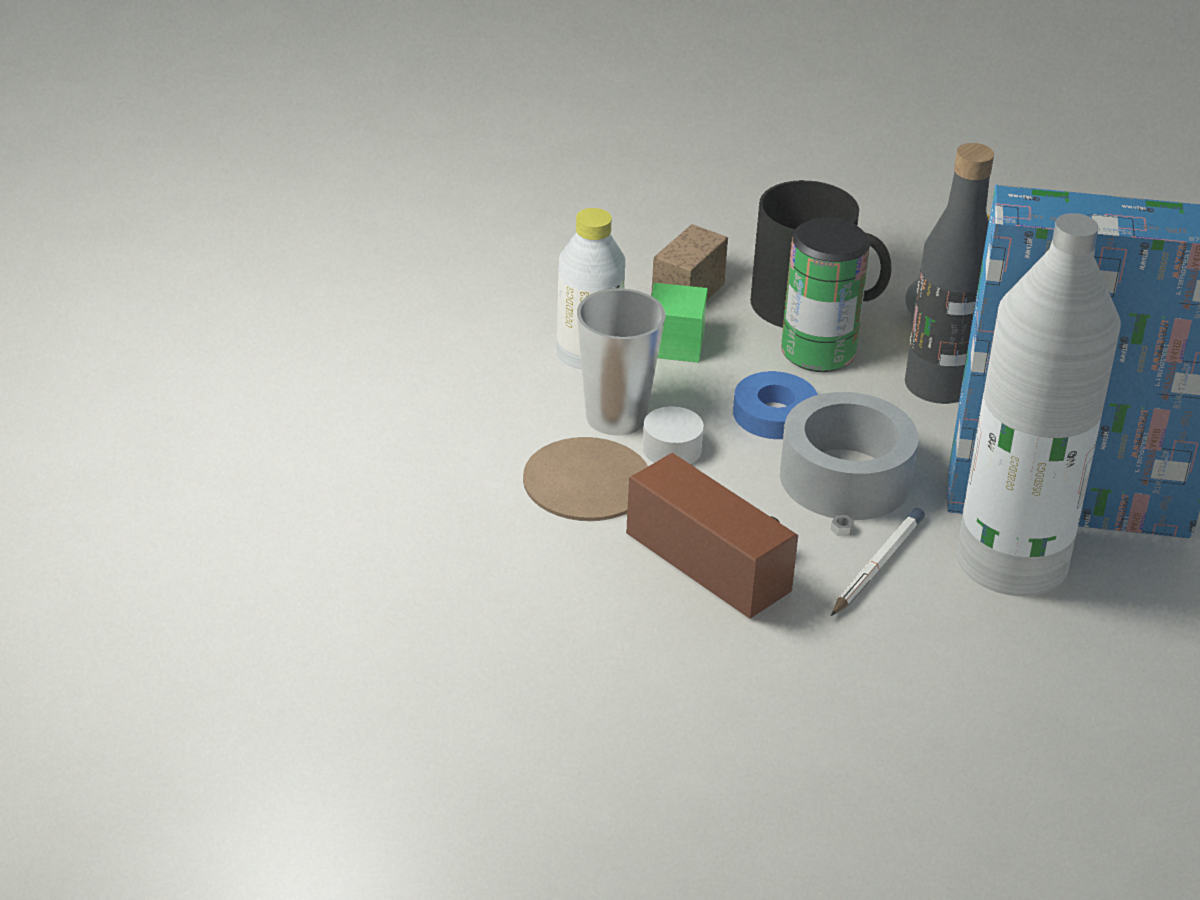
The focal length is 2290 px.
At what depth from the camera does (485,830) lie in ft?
5.110

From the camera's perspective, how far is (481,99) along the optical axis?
92.29 inches

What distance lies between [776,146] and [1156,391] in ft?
2.140

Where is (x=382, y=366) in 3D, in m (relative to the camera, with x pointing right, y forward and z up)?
(-0.188, 1.974, 0.072)

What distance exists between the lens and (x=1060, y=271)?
5.301ft

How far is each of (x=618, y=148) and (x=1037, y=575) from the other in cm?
72.8

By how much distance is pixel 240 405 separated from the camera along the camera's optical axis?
192.3 cm

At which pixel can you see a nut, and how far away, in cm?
(842, 525), 182.6 cm

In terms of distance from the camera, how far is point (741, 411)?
6.285ft

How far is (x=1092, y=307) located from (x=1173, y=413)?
7.01 inches

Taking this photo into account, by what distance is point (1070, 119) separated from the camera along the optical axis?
2.355 m

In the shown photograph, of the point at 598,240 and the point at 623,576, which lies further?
the point at 598,240

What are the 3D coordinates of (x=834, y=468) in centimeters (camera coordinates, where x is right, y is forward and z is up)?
(18.5, 180.7, -1.5)

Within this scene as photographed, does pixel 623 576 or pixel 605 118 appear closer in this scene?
pixel 623 576

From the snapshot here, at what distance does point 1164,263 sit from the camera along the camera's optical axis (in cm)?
167.7

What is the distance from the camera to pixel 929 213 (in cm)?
220.1

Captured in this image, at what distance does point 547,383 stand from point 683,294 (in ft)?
0.475

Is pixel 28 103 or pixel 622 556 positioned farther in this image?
pixel 28 103
